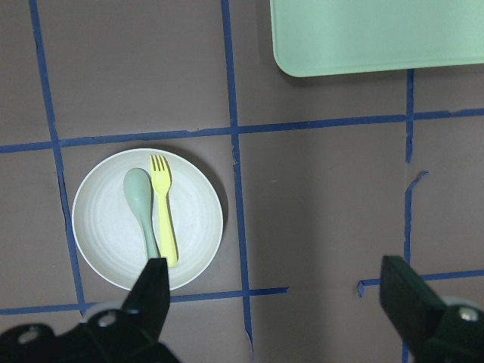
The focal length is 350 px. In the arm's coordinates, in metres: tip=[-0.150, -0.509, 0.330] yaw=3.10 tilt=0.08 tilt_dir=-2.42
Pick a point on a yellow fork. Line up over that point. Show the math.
Yellow fork: pixel (163, 212)
Spot straight below the gripper: (248, 171)
Offset right in the picture ≈ -0.120 m
Offset up in the picture ≈ -0.054 m
Picture right, in the arm's axes = (cos(yaw), sin(yaw)) = (cos(3.10), sin(3.10)) = (-0.999, 0.042)
Picture up, in the arm's axes = (-sin(yaw), cos(yaw)) = (-0.042, -0.999)
Move = offset right × picture right + offset up × picture up = -0.120 × (-0.999, 0.042) + (-0.054) × (-0.042, -0.999) = (0.122, 0.049) m
Target = tip + move = (-0.150, -0.509) + (0.122, 0.049) = (-0.028, -0.460) m
Length of the move = √(0.122² + 0.049²) = 0.131 m
Lined up before moving (within 0.02 m)? 0.131 ≥ 0.02, so no
